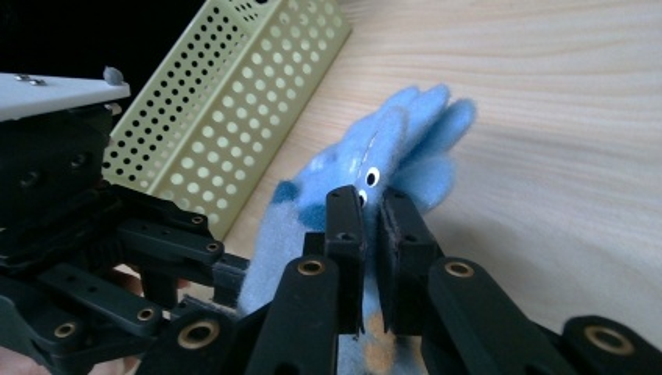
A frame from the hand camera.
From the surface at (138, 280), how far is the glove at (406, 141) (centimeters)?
16.0 centimeters
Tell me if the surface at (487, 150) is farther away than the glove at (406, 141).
yes
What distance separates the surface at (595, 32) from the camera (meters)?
0.195 meters
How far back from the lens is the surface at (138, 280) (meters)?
0.179 meters
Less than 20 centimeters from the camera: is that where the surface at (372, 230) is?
yes
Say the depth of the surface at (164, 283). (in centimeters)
17.1 centimeters
